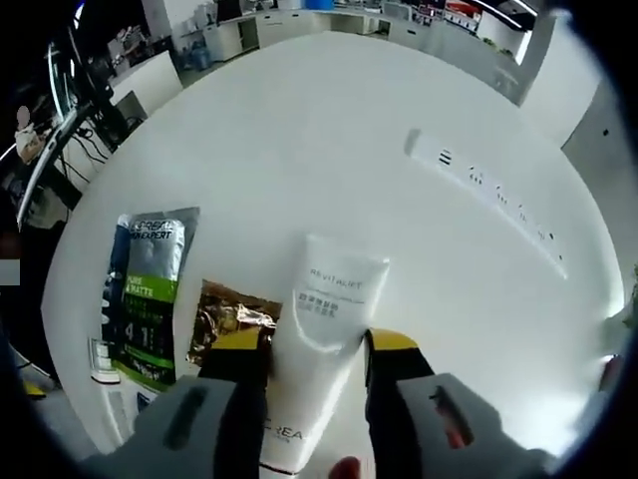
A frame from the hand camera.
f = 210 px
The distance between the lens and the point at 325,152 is 181 mm.
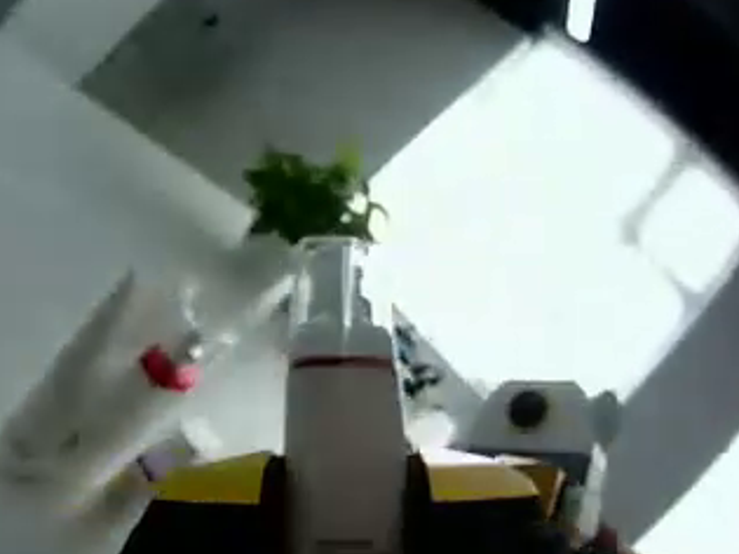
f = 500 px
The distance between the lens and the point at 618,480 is 1995 mm.
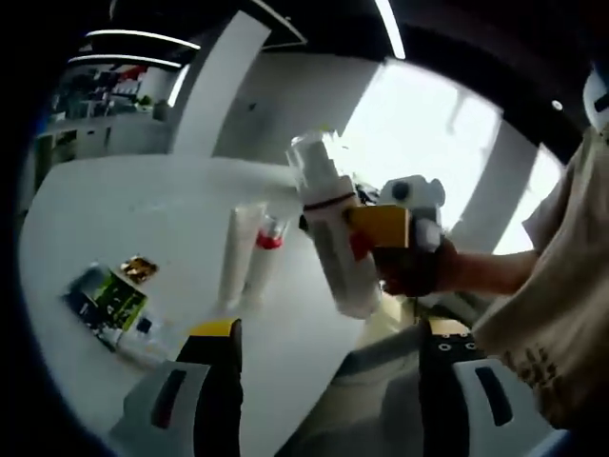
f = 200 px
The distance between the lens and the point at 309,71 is 2209 mm.
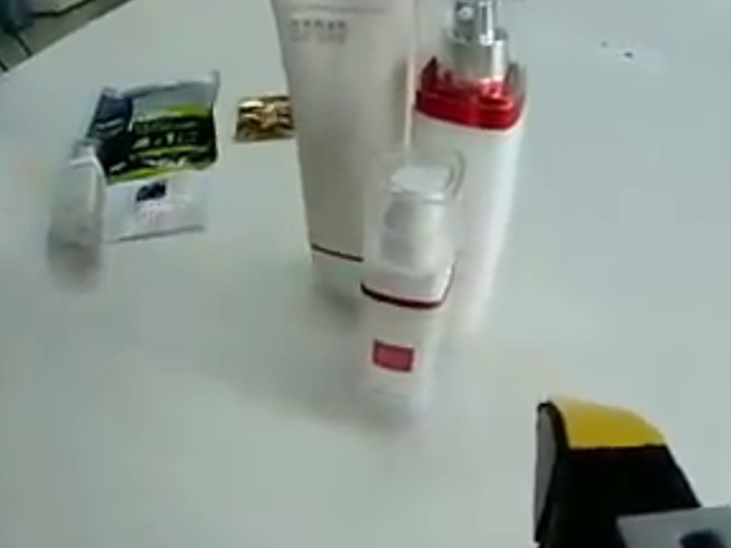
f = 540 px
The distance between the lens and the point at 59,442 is 208 mm.
